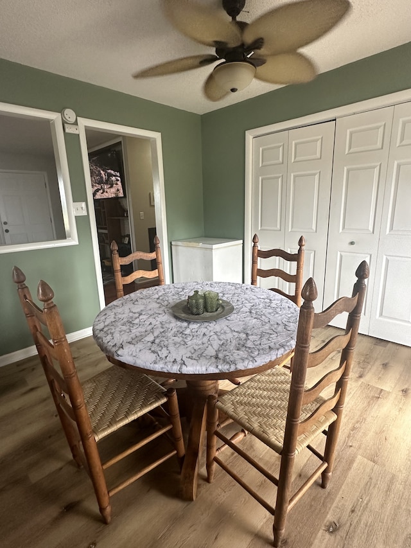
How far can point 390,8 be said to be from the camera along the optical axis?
5.38ft

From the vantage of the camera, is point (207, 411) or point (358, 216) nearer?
point (207, 411)

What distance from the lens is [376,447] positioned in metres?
1.46

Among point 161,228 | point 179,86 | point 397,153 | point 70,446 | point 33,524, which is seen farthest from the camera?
point 161,228

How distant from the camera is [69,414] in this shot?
3.52ft

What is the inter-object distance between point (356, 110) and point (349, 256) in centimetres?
123

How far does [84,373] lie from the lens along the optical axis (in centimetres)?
217

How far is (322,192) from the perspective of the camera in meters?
2.64

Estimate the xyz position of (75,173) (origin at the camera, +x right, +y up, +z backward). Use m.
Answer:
(-1.16, 0.90, -2.51)

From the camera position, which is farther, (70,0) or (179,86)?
(179,86)

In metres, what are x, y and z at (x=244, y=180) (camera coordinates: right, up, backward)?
(0.44, 1.07, -3.20)

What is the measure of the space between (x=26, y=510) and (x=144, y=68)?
2881 mm

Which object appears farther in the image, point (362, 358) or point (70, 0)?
point (362, 358)

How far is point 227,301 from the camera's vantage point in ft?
4.98

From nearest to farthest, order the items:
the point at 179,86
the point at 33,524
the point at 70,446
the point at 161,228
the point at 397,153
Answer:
the point at 33,524, the point at 70,446, the point at 397,153, the point at 179,86, the point at 161,228

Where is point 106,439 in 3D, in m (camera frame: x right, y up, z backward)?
(-0.55, -0.92, -1.55)

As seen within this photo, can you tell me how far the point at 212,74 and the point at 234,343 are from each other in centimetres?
154

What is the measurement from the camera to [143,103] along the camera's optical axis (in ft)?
9.48

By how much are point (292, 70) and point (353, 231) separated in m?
1.44

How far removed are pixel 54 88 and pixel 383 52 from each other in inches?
103

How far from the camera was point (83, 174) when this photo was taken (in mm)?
2549

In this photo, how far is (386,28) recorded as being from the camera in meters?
1.84

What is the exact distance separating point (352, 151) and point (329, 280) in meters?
1.17
